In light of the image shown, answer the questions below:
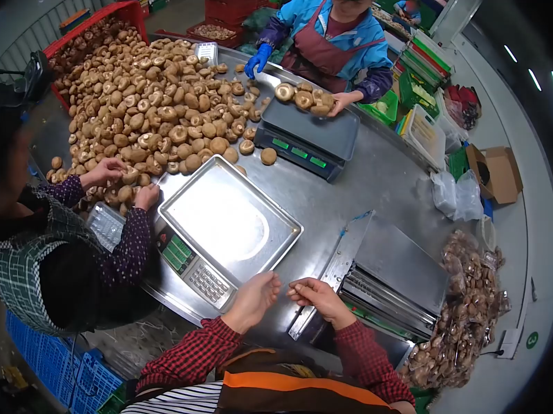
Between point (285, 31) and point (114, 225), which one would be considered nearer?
point (114, 225)

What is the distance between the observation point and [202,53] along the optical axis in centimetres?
83.7

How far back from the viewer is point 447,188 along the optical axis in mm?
832

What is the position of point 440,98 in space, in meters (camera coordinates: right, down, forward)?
(1.981, -1.240, 1.693)

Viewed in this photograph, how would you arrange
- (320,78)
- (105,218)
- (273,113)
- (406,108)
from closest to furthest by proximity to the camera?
1. (105,218)
2. (273,113)
3. (320,78)
4. (406,108)

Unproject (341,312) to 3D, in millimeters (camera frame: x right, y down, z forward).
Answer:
(140, 221, 391)

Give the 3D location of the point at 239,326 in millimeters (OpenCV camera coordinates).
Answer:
(-65, 225, 346)

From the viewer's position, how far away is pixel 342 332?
1.226ft

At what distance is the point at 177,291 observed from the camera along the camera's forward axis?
583mm

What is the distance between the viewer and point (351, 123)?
0.731 m

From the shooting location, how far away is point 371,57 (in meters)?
0.634

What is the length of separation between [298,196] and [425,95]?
87.82 inches

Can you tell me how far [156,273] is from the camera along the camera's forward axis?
0.586 m

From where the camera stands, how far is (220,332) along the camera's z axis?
32.8cm

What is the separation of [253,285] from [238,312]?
6.1 centimetres

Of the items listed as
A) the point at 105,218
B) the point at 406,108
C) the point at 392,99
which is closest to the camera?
the point at 105,218

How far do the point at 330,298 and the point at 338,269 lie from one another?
0.589 ft

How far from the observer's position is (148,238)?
487 mm

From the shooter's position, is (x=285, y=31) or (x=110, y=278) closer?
(x=110, y=278)

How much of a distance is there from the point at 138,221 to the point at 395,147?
1115mm

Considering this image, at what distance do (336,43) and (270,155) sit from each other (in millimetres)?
559

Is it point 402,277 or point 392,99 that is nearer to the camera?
point 402,277

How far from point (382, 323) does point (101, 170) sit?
97.6 cm
